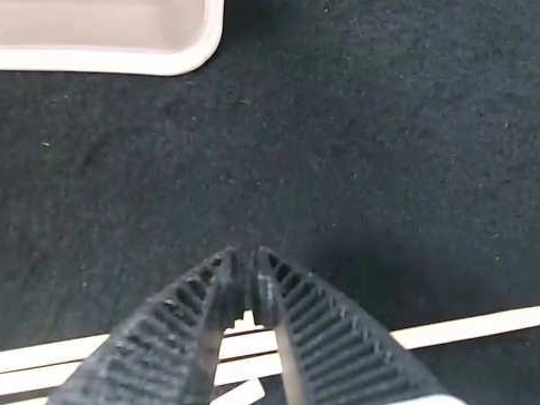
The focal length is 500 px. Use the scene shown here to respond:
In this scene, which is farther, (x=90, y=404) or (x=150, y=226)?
(x=150, y=226)

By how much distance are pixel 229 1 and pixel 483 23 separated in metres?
0.091

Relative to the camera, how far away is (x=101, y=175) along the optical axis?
0.554ft

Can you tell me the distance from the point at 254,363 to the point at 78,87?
0.361 ft

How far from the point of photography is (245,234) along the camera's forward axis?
16.2 cm

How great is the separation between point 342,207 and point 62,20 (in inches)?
4.02

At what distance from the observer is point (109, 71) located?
0.577 feet

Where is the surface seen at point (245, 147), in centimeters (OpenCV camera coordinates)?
(-0.8, -1.8, 16.9)

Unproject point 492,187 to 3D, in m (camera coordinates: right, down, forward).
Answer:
(0.072, -0.005, 0.163)

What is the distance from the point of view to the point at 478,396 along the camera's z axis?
0.487ft

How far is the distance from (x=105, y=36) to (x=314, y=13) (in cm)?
7.2

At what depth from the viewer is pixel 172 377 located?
91mm

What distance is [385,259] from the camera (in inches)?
6.24

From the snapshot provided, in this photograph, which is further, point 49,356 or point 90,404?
point 49,356

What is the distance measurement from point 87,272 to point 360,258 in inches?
3.39

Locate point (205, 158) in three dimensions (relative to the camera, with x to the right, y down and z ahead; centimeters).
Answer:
(-2.2, -1.5, 16.9)

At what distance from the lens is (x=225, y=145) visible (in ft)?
0.557

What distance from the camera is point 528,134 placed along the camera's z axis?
0.167 meters

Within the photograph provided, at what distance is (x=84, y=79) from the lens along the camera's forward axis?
0.177 meters

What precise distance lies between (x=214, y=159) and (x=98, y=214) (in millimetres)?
41
